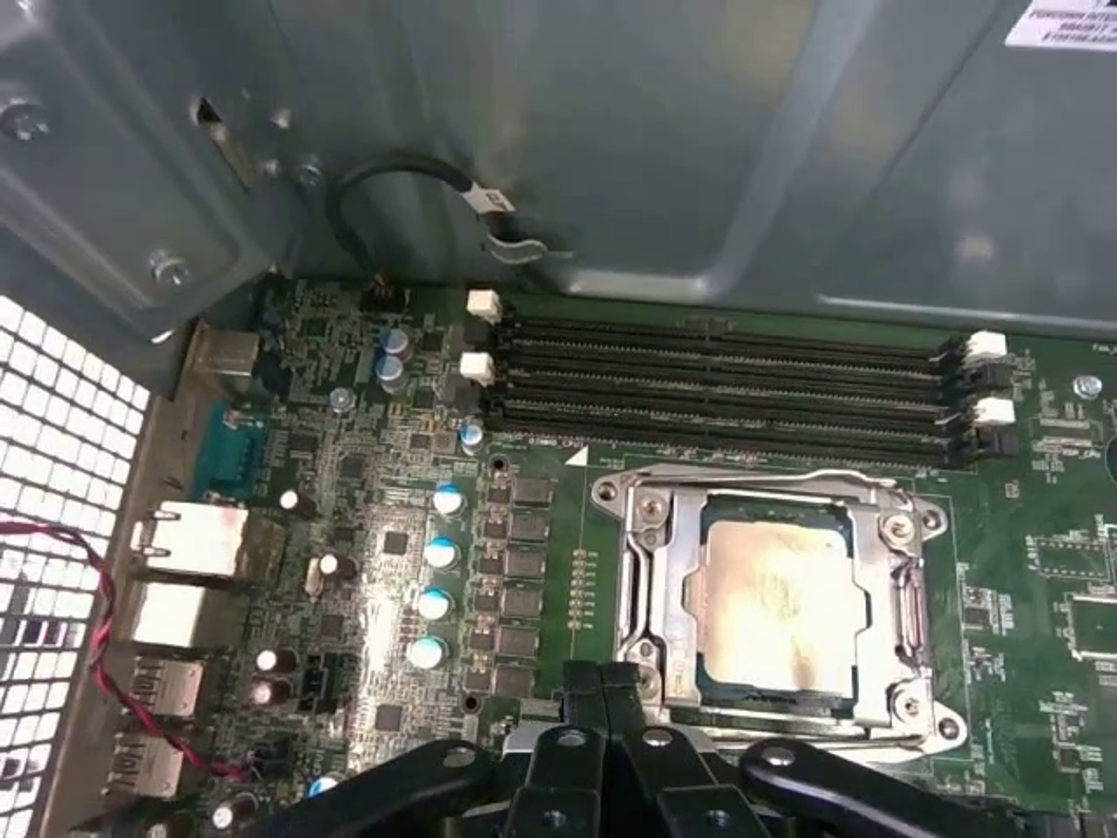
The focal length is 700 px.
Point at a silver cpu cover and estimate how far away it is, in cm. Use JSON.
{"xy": [786, 618], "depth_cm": 18.3}
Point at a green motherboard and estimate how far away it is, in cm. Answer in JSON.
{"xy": [1021, 594], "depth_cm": 19.3}
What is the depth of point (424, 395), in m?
0.210
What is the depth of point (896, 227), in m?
0.177
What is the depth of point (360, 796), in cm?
9.7
